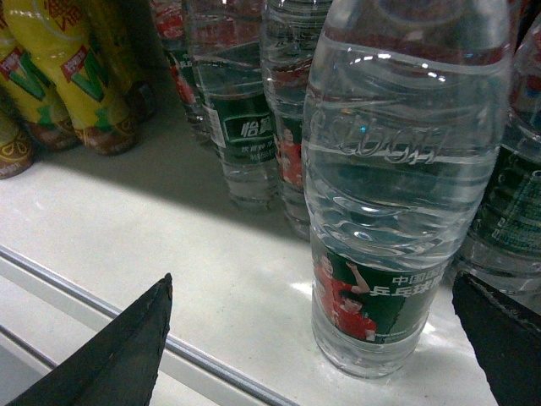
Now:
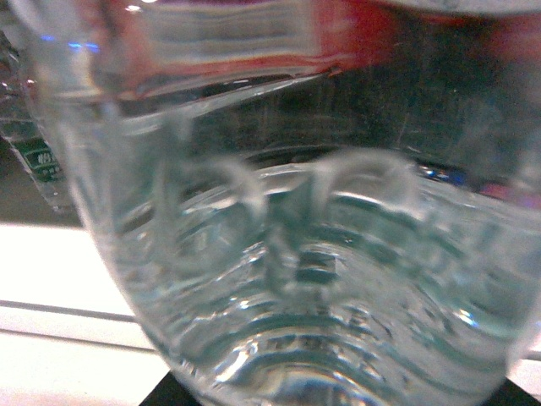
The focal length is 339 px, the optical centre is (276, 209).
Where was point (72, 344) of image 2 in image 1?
out of view
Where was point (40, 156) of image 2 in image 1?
[245, 126]
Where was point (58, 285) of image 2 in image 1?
[251, 340]
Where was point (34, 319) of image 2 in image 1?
[214, 385]
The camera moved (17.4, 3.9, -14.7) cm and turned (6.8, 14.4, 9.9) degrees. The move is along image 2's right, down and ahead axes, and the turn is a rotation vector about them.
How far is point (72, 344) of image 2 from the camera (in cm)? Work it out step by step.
Same point in image 1: out of view, so can't triangulate
Depth: about 34.3 cm
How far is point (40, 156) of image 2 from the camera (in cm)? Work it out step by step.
Same point in image 1: (245, 126)
Lens distortion: small
With the camera's turn undone = (245, 126) rotated by (-6.8, -14.4, -9.9) degrees = (146, 178)
Shift in x = 146 - 40 = 106 px
Pixels from centre = 146 - 276 = -130 px
Depth = (focal length * move right - pixels from centre * move ahead) / shift = (339 * 17.4 - (-130) * (-14.7)) / 106 = (5898.6 - 1911) / 106 = 3987.6 / 106 = 37.6 cm
